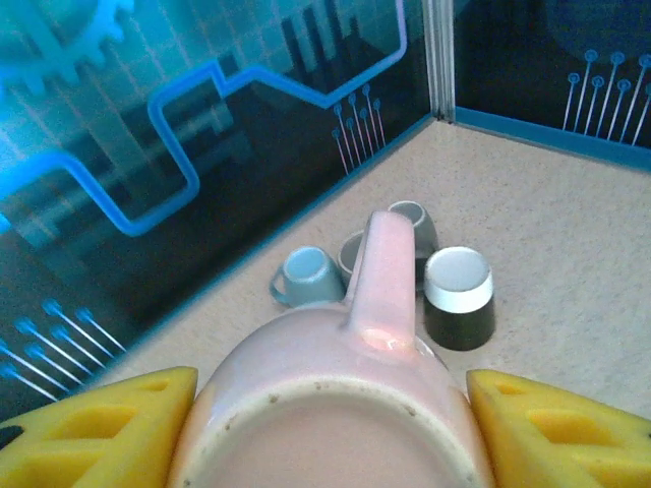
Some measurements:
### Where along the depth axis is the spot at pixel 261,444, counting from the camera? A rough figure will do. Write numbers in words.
Sixty-four millimetres

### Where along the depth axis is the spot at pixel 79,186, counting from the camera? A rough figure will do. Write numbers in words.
Four hundred ninety millimetres

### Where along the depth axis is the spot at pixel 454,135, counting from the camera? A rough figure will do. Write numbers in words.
Seven hundred seventy-six millimetres

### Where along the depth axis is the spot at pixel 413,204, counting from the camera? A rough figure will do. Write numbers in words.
Five hundred fifteen millimetres

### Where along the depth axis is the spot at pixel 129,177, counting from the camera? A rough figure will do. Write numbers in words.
Five hundred twenty-five millimetres

